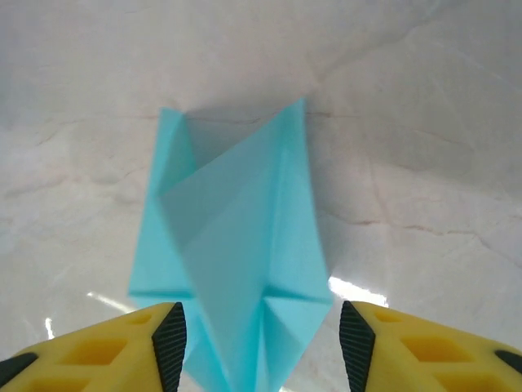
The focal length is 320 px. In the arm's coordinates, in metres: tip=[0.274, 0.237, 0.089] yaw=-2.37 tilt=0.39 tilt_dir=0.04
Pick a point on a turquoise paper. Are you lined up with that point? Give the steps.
Turquoise paper: pixel (253, 220)
Where the gripper would land: (304, 236)
Offset right in the picture ≈ -0.022 m
Offset up in the picture ≈ 0.012 m
Picture right, in the arm's axes = (cos(yaw), sin(yaw)) = (cos(-2.37), sin(-2.37)) = (-0.717, -0.697)
Picture up, in the arm's axes = (-sin(yaw), cos(yaw)) = (0.697, -0.717)
Move = offset right × picture right + offset up × picture up = -0.022 × (-0.717, -0.697) + 0.012 × (0.697, -0.717) = (0.024, 0.007) m
Goal = tip + move = (0.274, 0.237) + (0.024, 0.007) = (0.298, 0.244) m
Length of the move = √(0.024² + 0.007²) = 0.025 m
Lined up (within 0.02 m)? 0.025 ≥ 0.02, so no
